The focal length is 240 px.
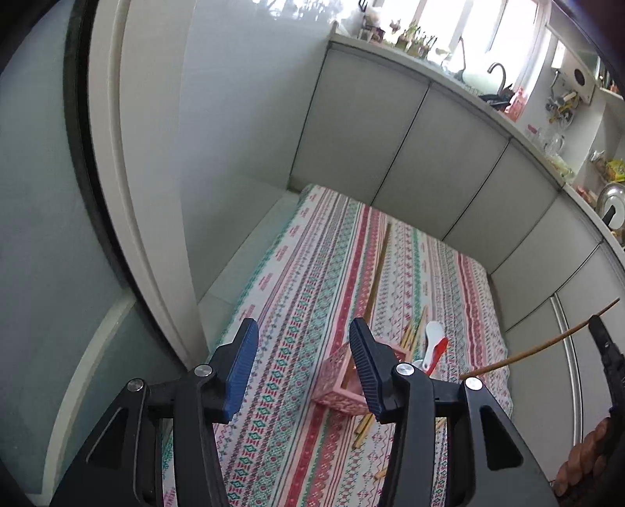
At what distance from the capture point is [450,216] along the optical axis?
37.54 inches

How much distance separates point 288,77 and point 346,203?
16.14 inches

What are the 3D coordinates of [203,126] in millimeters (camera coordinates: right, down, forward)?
(-178, -241, 344)

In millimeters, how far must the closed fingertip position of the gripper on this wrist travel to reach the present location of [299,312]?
240

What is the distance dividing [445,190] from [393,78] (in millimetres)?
521

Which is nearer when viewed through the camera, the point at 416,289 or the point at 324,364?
the point at 324,364

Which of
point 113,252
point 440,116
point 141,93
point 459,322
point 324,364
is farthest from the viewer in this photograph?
point 440,116

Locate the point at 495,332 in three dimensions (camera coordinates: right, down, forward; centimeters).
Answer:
(49.1, 17.6, 45.5)

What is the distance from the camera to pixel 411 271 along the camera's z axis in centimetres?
51.2

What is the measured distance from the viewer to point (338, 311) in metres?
0.393

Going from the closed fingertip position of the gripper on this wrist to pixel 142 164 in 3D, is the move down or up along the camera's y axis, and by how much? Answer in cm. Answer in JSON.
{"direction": "up", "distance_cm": 10.3}

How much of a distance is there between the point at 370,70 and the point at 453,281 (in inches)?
30.98

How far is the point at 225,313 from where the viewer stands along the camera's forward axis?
692 mm

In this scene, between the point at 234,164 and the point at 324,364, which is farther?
the point at 234,164

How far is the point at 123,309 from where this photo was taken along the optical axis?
0.171 meters

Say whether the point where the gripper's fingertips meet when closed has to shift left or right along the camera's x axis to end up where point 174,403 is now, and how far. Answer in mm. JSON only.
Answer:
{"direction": "left", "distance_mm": 42}

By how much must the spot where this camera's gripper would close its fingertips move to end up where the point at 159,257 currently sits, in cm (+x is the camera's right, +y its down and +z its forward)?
(-13.6, -4.0, 6.5)

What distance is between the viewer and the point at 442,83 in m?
0.581

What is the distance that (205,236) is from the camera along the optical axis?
553 millimetres

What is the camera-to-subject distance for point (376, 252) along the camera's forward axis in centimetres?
51.4

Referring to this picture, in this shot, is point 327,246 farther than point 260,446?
Yes

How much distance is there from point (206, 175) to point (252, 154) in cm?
20.7

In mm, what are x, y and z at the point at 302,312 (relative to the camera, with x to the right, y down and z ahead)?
(-5, 76, 371)

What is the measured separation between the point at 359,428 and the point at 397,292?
0.906ft

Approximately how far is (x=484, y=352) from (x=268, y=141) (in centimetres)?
81.1

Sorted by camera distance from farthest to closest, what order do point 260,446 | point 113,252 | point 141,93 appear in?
point 260,446 → point 113,252 → point 141,93

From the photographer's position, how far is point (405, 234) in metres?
0.596
